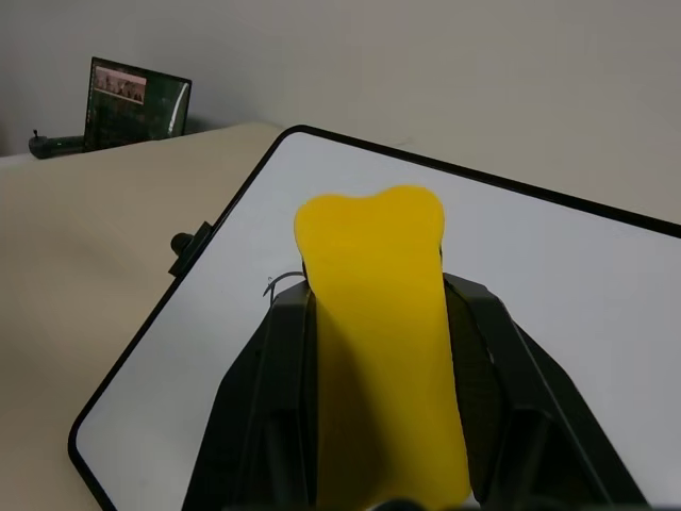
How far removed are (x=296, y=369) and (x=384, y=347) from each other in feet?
0.086

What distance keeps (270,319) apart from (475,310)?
3.8 cm

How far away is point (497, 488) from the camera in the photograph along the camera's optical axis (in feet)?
0.222

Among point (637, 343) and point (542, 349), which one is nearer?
point (542, 349)

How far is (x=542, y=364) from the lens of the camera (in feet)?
0.218

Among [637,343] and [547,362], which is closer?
[547,362]

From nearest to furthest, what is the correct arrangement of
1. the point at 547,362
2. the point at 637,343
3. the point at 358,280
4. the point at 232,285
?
the point at 547,362
the point at 358,280
the point at 637,343
the point at 232,285

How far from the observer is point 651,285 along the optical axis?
0.426 ft

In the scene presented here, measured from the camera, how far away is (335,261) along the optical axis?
0.305ft

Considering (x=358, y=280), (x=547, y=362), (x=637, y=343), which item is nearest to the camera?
(x=547, y=362)

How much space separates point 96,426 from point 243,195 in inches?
5.16

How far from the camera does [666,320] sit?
12.5 centimetres

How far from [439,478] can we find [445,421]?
0.034ft

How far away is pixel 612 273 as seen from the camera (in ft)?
0.445

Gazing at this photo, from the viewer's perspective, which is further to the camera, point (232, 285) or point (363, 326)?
point (232, 285)

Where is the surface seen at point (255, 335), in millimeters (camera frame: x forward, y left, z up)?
(77, 14, -15)

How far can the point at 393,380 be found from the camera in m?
0.084

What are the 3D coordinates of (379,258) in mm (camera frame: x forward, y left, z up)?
(92, -10, -1)

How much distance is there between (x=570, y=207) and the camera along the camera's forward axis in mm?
149

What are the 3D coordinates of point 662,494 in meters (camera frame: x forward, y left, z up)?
(0.111, -0.087, -0.064)

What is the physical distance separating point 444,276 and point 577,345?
6.3 centimetres

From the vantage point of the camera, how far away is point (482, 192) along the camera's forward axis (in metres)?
0.165

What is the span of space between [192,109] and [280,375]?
2.845 feet
